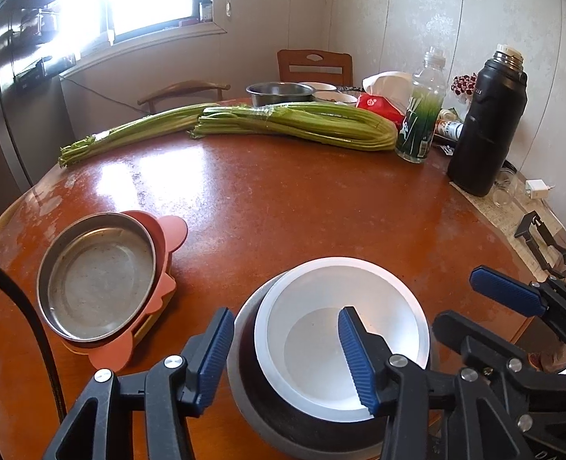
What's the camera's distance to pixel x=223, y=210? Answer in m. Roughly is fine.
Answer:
0.31 m from the camera.
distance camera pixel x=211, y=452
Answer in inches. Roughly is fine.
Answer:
I'd estimate 5 in.
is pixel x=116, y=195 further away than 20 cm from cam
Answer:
Yes
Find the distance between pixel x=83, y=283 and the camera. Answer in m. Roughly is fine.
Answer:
I'd say 0.18 m.
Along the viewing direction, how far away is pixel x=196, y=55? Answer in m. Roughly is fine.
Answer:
About 1.02 m from the camera.
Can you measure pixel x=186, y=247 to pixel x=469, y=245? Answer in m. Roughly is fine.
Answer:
It's about 0.36 m.
